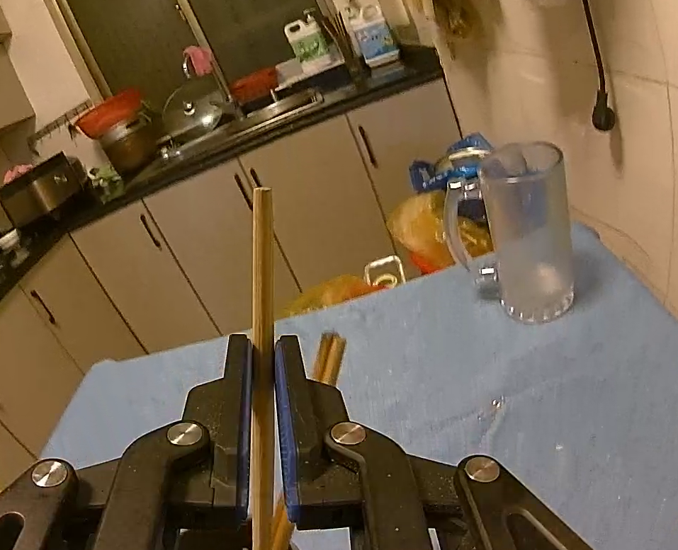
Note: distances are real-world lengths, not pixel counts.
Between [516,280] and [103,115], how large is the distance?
1.676m

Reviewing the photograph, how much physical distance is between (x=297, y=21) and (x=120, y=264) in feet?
4.049

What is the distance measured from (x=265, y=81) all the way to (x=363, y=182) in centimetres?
69.8

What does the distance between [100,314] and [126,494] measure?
1.649m

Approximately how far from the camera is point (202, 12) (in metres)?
1.588

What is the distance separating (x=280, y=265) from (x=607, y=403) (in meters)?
1.305

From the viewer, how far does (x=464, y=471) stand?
0.247 ft

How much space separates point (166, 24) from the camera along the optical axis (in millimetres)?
1586

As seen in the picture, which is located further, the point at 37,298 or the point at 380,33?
the point at 380,33

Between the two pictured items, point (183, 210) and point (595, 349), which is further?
point (183, 210)

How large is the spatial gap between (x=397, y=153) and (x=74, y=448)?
120.4cm

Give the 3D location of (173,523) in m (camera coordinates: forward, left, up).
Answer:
(0.064, 0.027, -0.045)

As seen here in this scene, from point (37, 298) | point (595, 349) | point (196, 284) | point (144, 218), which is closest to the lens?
point (595, 349)

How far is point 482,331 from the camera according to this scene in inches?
16.12

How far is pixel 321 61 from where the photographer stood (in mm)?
1668

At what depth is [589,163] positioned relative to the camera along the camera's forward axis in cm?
61.2

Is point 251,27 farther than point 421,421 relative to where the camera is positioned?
Yes

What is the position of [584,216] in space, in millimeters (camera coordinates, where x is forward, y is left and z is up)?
(699, -453, 93)

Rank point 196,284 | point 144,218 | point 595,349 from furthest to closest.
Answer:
1. point 196,284
2. point 144,218
3. point 595,349

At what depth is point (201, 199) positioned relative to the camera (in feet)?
4.489

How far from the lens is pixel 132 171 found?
5.329 ft

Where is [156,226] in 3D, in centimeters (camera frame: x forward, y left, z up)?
(140.5, 62.8, 16.2)

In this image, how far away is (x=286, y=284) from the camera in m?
1.559
